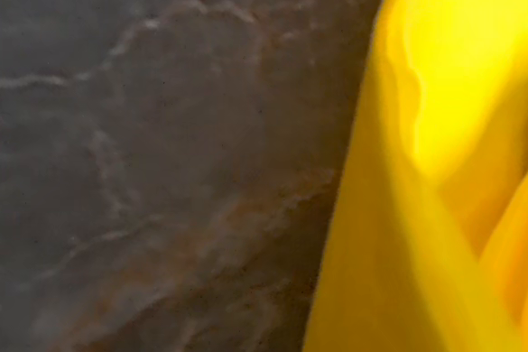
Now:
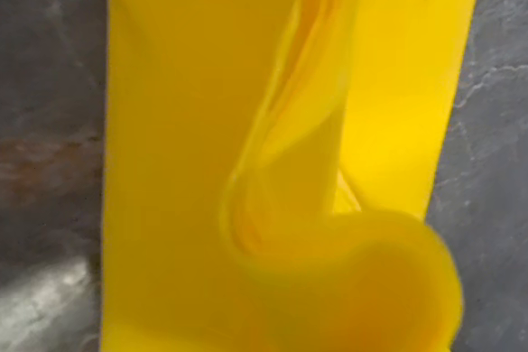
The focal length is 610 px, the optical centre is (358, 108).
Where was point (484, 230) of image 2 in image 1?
out of view
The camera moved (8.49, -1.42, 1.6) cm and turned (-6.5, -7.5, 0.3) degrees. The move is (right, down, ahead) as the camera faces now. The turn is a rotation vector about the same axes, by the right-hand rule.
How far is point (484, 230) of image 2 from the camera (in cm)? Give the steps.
Same point in image 1: out of view, so can't triangulate
Estimated depth ~ 16.9 cm
